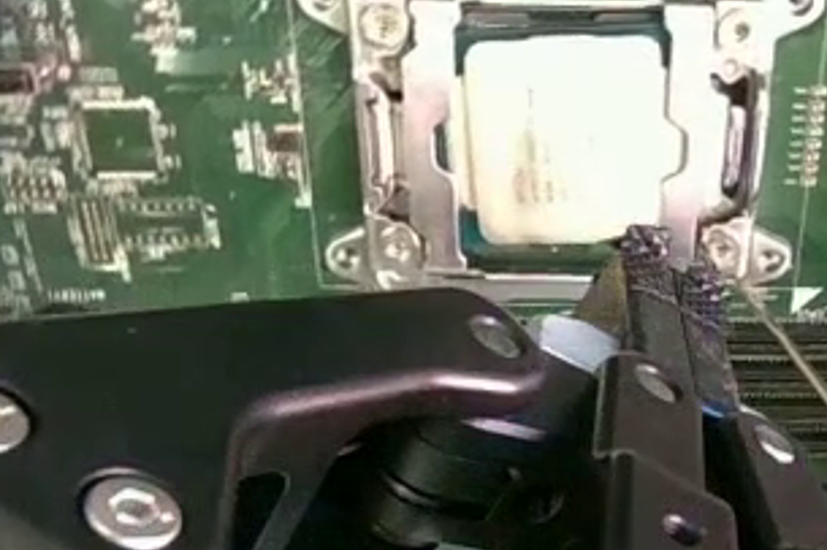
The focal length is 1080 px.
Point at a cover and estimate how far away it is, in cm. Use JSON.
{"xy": [416, 120], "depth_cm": 21.6}
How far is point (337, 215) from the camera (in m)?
0.234
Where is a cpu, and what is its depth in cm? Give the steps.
Location: (568, 134)
Edges: (448, 139), (679, 139)
Size in pixels = 679 − 448 = 231 px
Real size ≈ 4.7 cm
Depth = focal length × real size ÷ size in pixels = 1080 × 4.7 ÷ 231 = 22.0 cm
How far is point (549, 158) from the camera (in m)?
0.218
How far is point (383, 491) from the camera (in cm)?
10.7
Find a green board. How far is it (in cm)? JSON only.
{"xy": [115, 147], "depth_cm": 22.5}
